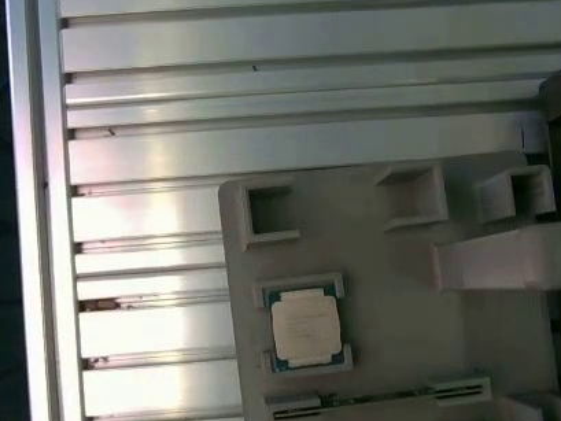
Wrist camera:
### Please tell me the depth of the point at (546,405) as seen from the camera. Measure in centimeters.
about 35.4 cm

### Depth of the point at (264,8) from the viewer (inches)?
about 15.7 in

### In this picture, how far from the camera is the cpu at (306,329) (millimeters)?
about 348 mm

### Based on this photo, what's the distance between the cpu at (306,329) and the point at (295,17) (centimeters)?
about 22.0 cm

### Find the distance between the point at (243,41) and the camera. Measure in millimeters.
about 394 mm

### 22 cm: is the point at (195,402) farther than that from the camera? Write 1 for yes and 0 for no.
1

